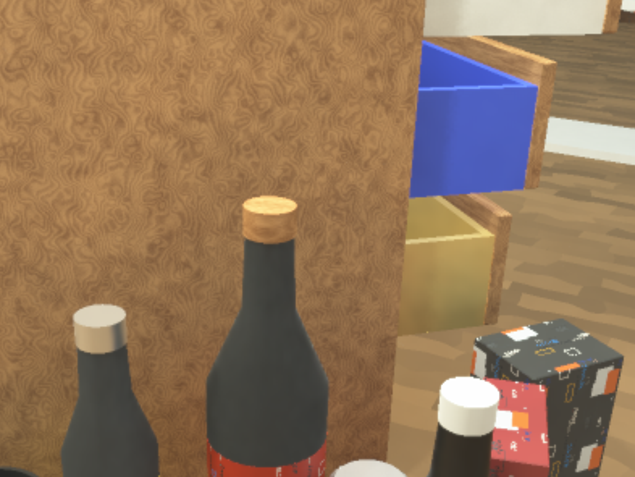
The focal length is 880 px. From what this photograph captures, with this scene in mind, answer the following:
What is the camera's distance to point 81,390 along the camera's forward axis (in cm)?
51.9

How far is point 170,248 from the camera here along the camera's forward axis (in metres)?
0.59

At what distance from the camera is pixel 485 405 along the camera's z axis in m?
0.44

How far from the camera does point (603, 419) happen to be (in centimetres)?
67.2

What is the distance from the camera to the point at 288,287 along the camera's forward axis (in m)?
0.50

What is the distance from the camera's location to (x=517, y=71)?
69.1 centimetres

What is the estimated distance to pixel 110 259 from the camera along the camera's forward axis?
0.58 meters

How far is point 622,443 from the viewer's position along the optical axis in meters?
0.81
